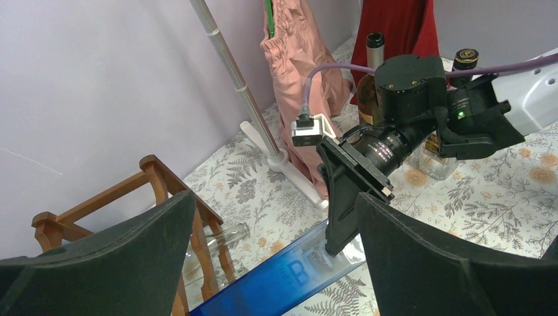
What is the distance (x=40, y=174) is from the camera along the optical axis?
56.2cm

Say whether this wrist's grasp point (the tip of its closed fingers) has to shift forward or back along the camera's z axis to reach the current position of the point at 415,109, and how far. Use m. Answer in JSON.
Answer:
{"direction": "forward", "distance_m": 0.155}

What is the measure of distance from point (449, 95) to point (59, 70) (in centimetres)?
62.6

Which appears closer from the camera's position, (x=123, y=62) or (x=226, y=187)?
(x=123, y=62)

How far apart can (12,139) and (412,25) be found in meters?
0.73

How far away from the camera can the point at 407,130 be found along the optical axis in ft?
1.09

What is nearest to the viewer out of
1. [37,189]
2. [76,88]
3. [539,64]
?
[539,64]

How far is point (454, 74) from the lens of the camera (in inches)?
14.04

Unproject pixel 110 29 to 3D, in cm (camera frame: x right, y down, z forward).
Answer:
(-31.6, -24.5, 52.2)

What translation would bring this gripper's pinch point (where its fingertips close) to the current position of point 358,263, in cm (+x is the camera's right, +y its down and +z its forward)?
(8.8, 9.3, 15.7)

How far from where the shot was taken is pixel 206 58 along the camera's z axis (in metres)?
0.67

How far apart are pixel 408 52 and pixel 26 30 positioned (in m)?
0.63

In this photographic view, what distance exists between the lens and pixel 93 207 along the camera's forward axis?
0.50 m

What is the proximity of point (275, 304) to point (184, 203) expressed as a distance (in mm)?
243

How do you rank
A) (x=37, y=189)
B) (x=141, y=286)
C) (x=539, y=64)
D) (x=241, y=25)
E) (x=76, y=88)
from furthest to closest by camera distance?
(x=241, y=25) > (x=37, y=189) > (x=76, y=88) > (x=539, y=64) > (x=141, y=286)

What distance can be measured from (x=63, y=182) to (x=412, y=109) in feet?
2.24

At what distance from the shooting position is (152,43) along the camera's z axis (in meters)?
0.58

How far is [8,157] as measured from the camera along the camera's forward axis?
515 millimetres

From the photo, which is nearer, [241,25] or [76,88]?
[76,88]

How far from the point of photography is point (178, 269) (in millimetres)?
125

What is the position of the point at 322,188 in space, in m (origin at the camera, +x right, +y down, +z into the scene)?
(0.092, 0.060, 0.615)

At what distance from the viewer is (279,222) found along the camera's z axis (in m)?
0.64

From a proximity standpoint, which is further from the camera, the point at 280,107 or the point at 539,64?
the point at 280,107

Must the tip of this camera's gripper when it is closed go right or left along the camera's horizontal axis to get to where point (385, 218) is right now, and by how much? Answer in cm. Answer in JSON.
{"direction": "right", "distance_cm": 4.2}

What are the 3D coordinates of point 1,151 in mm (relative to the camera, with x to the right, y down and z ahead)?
(-501, -18, 504)

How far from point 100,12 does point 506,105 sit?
62.8 cm

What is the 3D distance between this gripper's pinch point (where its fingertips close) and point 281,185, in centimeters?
54.9
